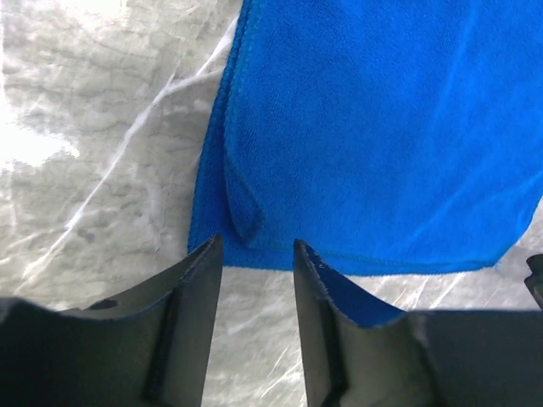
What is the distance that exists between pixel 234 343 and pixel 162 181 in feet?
0.393

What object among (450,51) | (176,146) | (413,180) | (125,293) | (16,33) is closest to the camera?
(125,293)

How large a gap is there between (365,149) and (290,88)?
59 millimetres

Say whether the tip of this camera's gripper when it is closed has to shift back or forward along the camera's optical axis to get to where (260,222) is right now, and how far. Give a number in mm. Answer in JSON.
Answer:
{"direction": "forward", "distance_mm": 26}

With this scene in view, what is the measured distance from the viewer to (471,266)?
28.7 cm

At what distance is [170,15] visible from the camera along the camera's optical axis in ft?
0.432

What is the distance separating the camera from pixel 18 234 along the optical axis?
0.455ft

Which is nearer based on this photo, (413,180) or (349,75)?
(349,75)

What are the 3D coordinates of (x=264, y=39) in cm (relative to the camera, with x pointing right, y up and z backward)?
(-0.3, 7.3, -14.5)

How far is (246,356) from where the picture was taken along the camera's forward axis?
0.223m

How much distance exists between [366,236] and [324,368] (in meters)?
0.163

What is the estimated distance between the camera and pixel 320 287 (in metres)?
0.090

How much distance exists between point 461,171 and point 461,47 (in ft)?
0.270

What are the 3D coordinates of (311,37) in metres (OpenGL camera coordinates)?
(0.019, 0.078, -0.153)

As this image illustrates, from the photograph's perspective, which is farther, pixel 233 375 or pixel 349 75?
pixel 233 375

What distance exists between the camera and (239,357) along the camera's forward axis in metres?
0.221

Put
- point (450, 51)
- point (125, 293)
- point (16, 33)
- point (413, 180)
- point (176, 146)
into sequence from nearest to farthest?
point (125, 293)
point (16, 33)
point (176, 146)
point (450, 51)
point (413, 180)

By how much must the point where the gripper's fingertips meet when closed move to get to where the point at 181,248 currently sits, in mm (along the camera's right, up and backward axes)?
(-40, -4, -24)

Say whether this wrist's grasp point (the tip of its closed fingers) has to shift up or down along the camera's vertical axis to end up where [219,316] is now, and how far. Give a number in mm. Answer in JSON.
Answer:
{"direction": "down", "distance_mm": 50}

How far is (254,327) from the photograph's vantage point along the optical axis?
0.216m

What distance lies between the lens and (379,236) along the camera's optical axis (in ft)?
0.729

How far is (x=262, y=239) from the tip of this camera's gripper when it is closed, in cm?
3.4

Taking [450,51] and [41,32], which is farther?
[450,51]

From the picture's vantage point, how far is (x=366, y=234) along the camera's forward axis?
0.217 m

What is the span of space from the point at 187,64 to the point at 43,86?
2.16 inches

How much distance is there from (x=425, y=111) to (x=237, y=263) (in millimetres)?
142

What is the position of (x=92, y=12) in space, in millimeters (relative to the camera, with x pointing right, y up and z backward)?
(-66, 71, -121)
